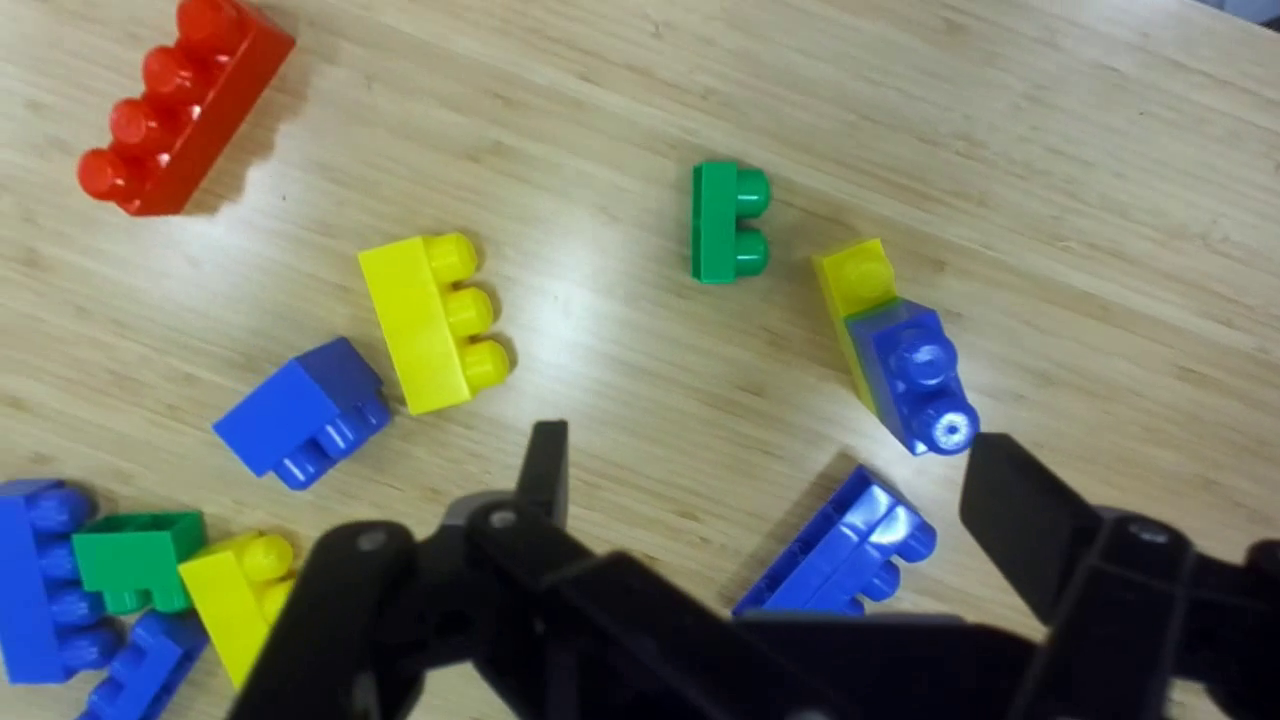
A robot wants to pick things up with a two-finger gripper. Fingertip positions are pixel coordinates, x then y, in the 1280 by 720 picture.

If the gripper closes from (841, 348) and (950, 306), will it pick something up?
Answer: Yes

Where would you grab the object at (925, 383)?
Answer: [[847, 366], [962, 323]]

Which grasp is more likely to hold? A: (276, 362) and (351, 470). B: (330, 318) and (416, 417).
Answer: A

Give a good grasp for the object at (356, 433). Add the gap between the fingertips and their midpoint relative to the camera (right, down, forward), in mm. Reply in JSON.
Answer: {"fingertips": [[238, 393], [383, 438]], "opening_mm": 89, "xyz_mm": [-194, 31, 432]}

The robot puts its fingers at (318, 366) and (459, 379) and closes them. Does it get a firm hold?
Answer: No

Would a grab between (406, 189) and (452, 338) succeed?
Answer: No

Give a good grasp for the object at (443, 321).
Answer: [[372, 311], [515, 304]]

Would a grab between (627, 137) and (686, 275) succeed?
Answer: No

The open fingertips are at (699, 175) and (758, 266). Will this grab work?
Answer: No

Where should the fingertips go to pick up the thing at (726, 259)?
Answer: [[674, 222], [784, 220]]

